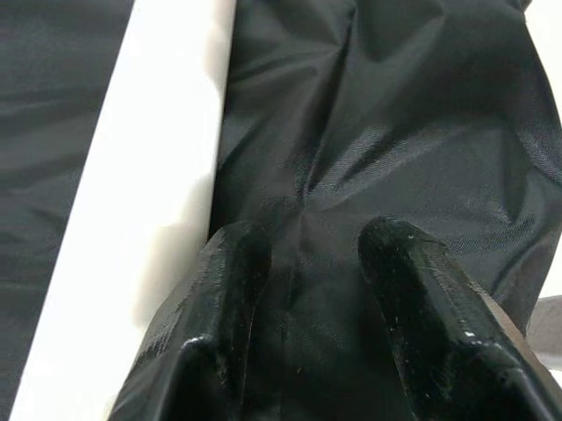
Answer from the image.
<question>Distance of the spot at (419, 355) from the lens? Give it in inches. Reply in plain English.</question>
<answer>Looking through the camera, the spot at (419, 355) is about 2.6 in away.</answer>
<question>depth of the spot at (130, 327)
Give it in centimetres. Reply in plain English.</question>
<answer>The camera sees the spot at (130, 327) at a depth of 8.4 cm.</answer>
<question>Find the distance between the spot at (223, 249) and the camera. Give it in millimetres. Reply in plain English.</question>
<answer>The spot at (223, 249) has a depth from the camera of 73 mm.</answer>
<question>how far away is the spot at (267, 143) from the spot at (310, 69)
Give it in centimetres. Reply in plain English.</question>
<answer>A straight line from the spot at (310, 69) to the spot at (267, 143) would be 4.1 cm long.</answer>
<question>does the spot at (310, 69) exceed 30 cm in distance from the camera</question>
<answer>no</answer>
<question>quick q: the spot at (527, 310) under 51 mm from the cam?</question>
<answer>no</answer>
